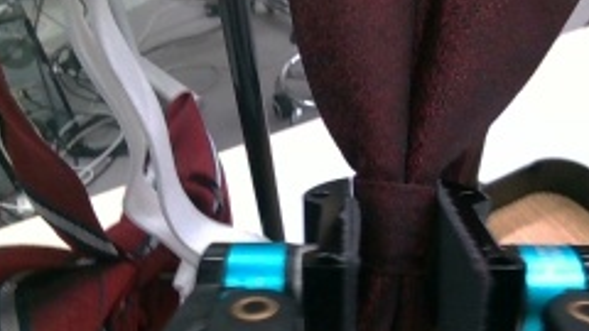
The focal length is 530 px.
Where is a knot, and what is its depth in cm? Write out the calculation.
Location: (398, 204)
Edge pixels: (395, 182), (395, 273)
Apparent span = 273 − 182 = 91 px
Real span ≈ 1.4 cm
Depth = focal length × real span / apparent span = 530 × 1.4 / 91 = 8.2 cm
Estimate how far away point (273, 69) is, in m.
1.667
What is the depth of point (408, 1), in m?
0.084
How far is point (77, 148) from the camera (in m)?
1.403
